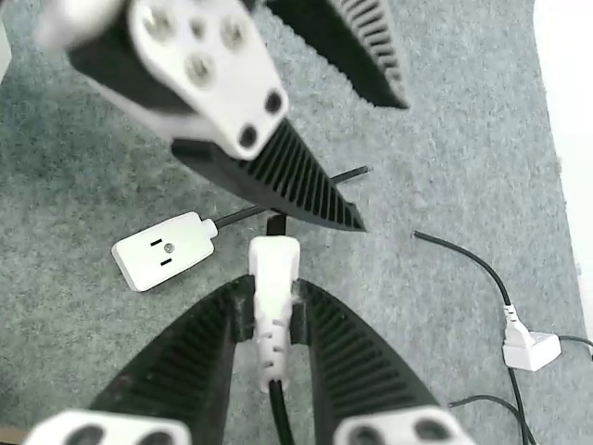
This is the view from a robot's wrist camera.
Please report the distance between the lens and the mat at <74, 166>. Answer: It's about 23.0 cm away.
depth of the white plug at <274, 263> Answer: About 13.3 cm from the camera.
Give me the depth of point <126, 212>. Answer: It's about 24.0 cm away.
How far off is point <200, 197> from whoever took this picture? Answer: Point <200, 197> sits about 26.1 cm away.
Depth to point <217, 42>, please. Answer: 8.2 cm, roughly.
